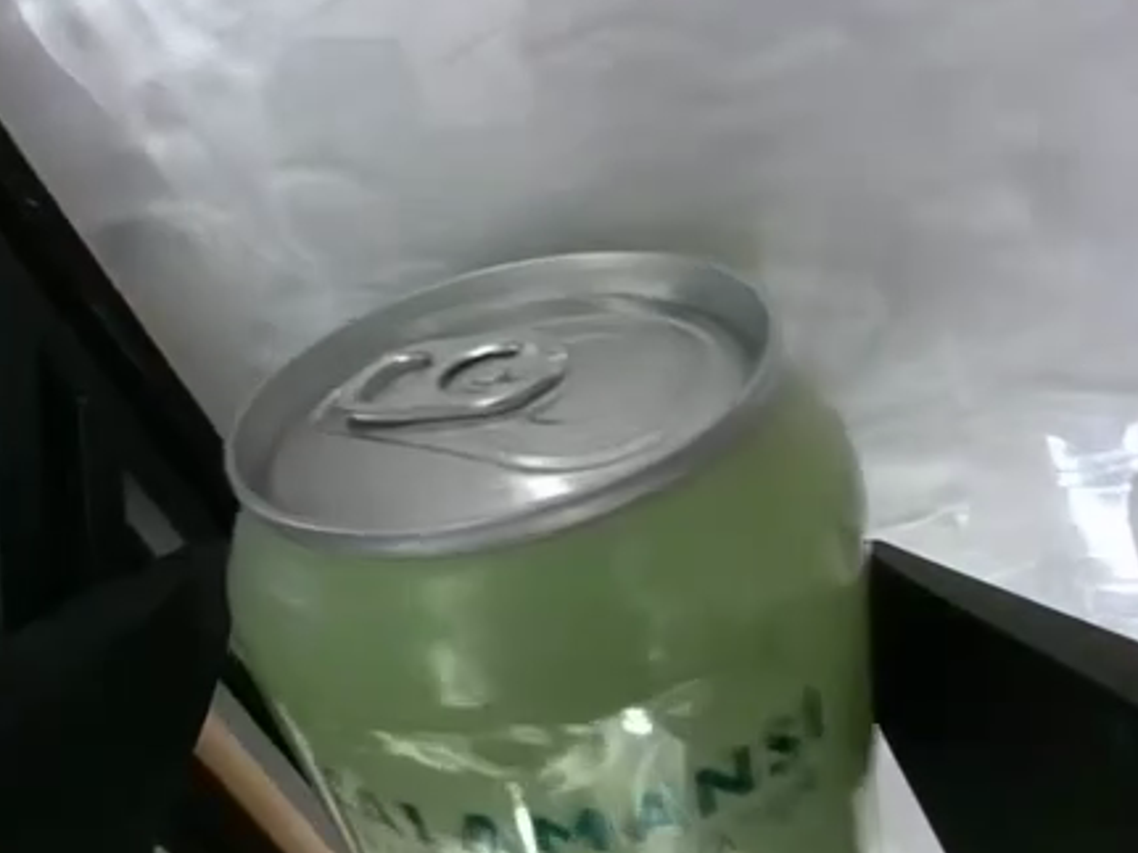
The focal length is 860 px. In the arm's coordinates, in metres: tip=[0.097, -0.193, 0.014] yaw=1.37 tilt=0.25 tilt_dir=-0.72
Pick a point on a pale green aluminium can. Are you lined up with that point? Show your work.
Pale green aluminium can: at (550, 577)
Where the gripper would land: (527, 574)
Gap right in the image ≈ 0.002 m
Gap up in the image ≈ 0.023 m
Image right, in the arm's axes = (cos(yaw), sin(yaw)) = (cos(1.37), sin(1.37)) = (0.199, 0.980)
Image up, in the arm's axes = (-sin(yaw), cos(yaw)) = (-0.980, 0.199)
Move = gap right × image right + gap up × image up = 0.002 × (0.199, 0.980) + 0.023 × (-0.980, 0.199) = (-0.022, 0.007) m
Target = tip + move = (0.097, -0.193) + (-0.022, 0.007) = (0.075, -0.186) m
Distance to move = √((-0.022)² + 0.007²) = 0.023 m
Lined up (within 0.02 m)? 0.023 ≥ 0.02, so no
